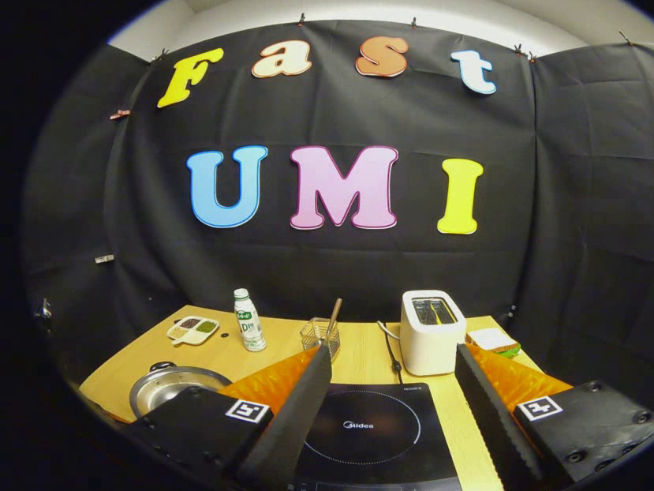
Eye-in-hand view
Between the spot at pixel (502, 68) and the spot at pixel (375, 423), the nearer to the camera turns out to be the spot at pixel (375, 423).
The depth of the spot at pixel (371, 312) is 924 millimetres.
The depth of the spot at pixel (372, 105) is 772 millimetres.
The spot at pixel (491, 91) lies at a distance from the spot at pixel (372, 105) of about 534 millimetres.
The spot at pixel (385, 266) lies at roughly 880 millimetres from the camera.
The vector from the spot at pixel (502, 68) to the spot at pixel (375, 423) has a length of 1495 millimetres.
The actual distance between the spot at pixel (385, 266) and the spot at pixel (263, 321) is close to 489 millimetres.
